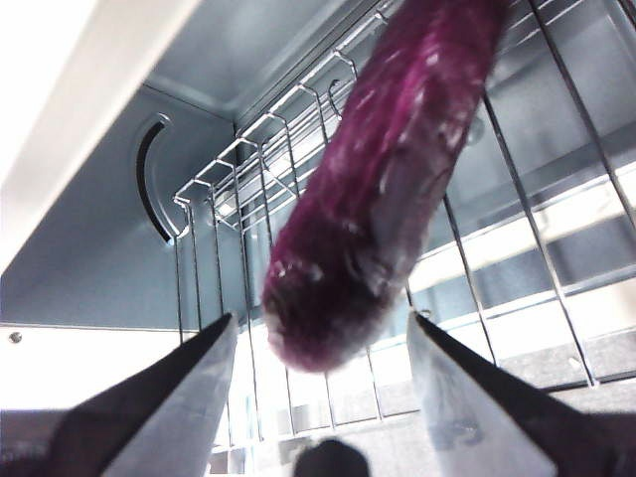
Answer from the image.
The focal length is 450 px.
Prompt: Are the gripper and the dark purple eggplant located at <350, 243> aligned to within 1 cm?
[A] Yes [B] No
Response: B

